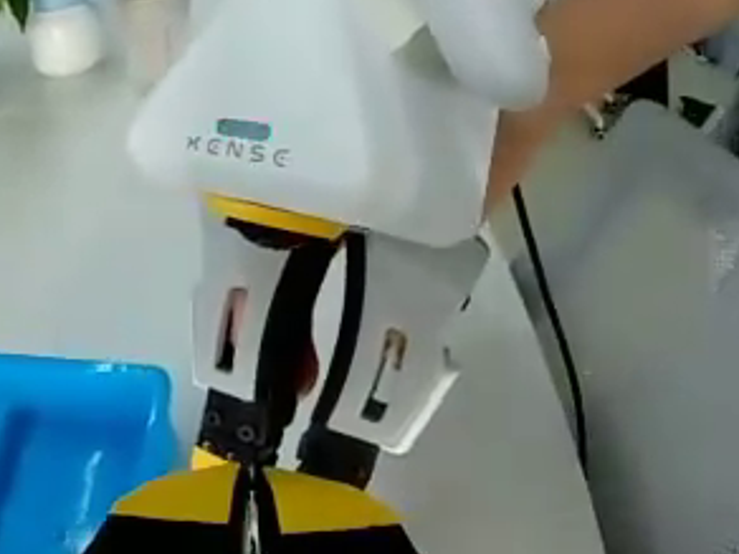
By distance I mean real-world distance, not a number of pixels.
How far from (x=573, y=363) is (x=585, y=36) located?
0.237m

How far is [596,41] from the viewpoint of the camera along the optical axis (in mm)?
166

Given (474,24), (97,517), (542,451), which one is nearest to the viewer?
(474,24)

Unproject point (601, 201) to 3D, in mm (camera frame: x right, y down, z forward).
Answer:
(163, -46, 344)

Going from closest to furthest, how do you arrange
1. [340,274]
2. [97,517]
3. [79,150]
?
[97,517], [340,274], [79,150]

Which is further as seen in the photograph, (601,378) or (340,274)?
(340,274)

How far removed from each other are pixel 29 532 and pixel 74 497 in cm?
3.5

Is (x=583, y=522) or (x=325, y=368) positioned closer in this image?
(x=583, y=522)

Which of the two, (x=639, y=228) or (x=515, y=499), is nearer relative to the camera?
(x=515, y=499)

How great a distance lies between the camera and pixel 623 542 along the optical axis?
0.886ft

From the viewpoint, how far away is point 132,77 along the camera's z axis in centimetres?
55.0

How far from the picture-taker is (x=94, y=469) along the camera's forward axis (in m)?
0.259

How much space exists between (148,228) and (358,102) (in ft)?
1.179

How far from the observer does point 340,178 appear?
93mm

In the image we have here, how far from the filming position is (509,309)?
1.253 feet

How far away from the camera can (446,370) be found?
0.155 metres

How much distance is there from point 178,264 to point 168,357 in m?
0.088

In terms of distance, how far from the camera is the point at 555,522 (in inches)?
10.67

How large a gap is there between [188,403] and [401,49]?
0.877 ft

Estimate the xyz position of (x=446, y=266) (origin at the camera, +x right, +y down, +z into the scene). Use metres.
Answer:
(0.022, -0.002, 0.147)

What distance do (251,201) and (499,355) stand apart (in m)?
0.289

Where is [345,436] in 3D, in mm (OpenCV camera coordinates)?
(-6, 49, 159)

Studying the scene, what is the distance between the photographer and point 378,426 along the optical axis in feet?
0.514
